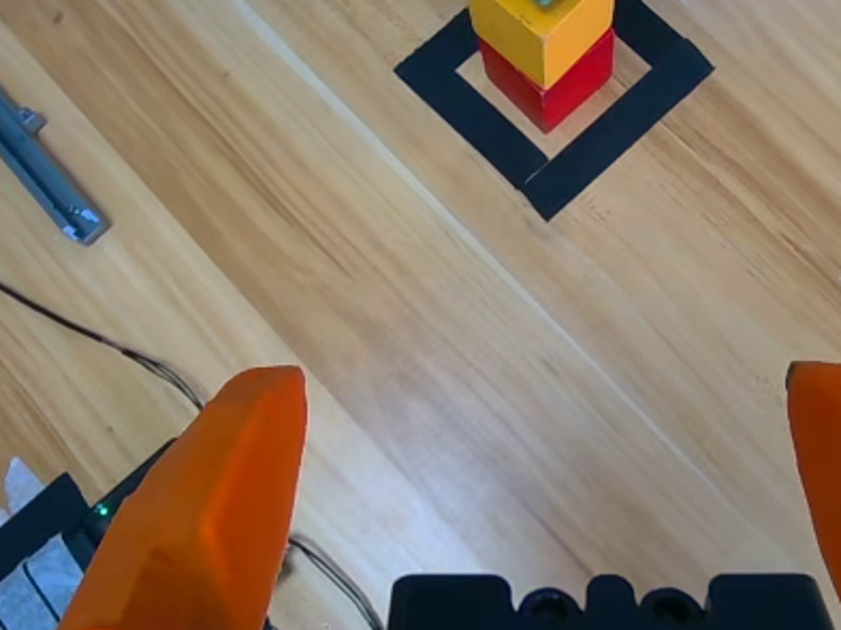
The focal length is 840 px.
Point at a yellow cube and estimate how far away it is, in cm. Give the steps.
Position in the image: (545, 41)
Edge pixels: (473, 20), (607, 31)
Span in the image = √((607 - 473)² + (31 - 20)²) = 134 px
Real span ≈ 5.2 cm
Depth = focal length · real span / span in the image = 840 · 5.2 / 134 = 32.6 cm
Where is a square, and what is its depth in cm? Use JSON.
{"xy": [677, 67], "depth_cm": 37.2}
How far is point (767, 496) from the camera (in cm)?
34.2
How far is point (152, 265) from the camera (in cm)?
37.6
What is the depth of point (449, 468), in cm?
35.2
